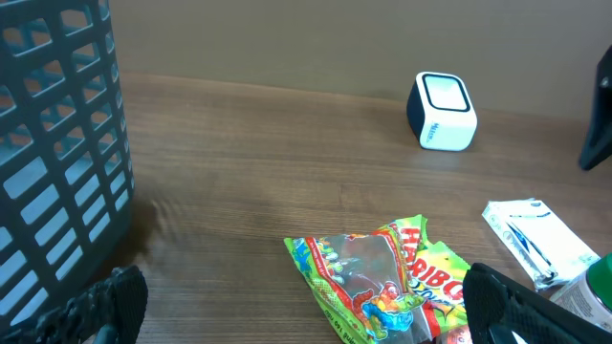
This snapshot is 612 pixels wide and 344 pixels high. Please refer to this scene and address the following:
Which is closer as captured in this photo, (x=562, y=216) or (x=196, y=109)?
(x=562, y=216)

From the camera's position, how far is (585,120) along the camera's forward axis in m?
0.674

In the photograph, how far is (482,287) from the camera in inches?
3.27

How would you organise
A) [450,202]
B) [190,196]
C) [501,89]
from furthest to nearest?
1. [501,89]
2. [450,202]
3. [190,196]

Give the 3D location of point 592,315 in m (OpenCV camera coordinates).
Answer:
(0.227, 0.114, 0.246)

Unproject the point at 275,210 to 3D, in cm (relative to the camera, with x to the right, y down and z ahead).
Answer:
(-3.8, 4.5, 37.2)

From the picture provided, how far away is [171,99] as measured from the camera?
1.777 ft

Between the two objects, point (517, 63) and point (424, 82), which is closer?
point (424, 82)

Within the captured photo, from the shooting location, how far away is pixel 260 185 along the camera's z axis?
1.318 ft

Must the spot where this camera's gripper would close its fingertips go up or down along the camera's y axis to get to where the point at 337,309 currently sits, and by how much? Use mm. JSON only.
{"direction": "down", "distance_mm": 78}

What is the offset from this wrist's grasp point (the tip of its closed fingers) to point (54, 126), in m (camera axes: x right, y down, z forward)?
(-0.158, -0.063, 0.097)

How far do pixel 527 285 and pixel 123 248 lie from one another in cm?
42.3

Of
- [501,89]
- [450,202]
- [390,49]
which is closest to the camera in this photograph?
[450,202]

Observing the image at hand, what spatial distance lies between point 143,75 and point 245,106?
0.226 meters

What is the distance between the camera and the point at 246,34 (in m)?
0.564

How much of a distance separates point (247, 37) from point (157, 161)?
293 millimetres

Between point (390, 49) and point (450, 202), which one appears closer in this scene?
point (450, 202)

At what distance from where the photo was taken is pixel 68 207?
21.9cm

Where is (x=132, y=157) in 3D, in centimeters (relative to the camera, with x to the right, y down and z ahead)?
(-23.5, -2.1, 41.6)

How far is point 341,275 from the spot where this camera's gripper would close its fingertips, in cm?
18.9

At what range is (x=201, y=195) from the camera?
0.377 meters

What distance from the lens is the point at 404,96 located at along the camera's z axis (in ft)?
2.108

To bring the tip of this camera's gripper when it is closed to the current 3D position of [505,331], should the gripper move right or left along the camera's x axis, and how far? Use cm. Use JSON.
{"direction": "right", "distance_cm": 5.0}

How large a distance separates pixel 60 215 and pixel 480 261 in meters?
0.402

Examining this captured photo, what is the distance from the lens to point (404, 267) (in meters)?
0.288

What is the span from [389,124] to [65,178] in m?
0.480

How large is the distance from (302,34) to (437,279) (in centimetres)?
46.5
